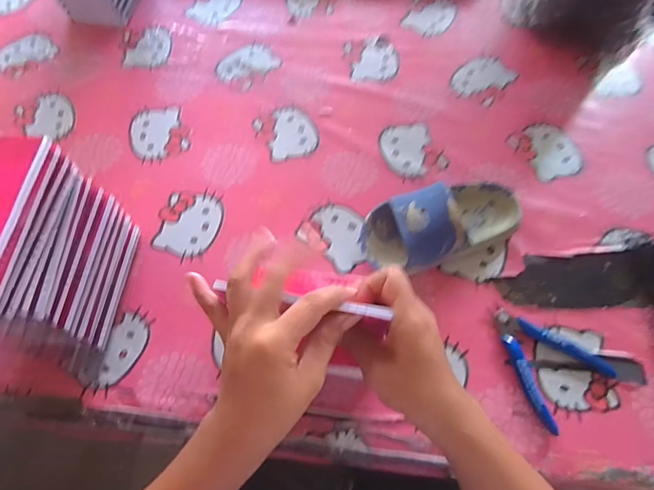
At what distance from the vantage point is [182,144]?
0.539m

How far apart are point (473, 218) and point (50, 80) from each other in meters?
0.591

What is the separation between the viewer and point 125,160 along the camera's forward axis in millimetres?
528

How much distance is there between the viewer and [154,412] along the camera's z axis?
1.319 ft

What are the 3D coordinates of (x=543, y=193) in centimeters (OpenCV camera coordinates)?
(25.2, -6.0, 49.7)

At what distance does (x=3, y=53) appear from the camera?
2.006 ft

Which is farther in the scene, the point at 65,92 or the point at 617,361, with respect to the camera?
the point at 65,92

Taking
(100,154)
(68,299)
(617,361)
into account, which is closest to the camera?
(68,299)

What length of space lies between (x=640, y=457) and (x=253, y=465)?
34.2 centimetres

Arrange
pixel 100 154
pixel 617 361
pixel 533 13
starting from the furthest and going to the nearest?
pixel 533 13 > pixel 100 154 > pixel 617 361

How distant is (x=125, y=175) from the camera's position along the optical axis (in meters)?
0.518

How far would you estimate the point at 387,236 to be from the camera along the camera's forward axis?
1.534 ft

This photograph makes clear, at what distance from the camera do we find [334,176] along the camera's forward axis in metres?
0.513

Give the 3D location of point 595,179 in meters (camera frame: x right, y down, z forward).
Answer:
(0.319, -0.077, 0.508)

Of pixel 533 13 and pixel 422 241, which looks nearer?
pixel 422 241

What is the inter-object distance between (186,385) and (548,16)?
0.640 meters

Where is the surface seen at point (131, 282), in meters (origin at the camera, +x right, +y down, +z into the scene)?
(-0.211, 0.041, 0.463)

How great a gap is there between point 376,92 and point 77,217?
38.8 centimetres

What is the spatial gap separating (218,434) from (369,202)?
30.1 cm

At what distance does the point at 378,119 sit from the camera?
1.799 ft

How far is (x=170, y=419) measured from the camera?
40.1 cm

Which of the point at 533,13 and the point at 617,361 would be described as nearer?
the point at 617,361

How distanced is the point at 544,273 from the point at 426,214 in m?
0.146
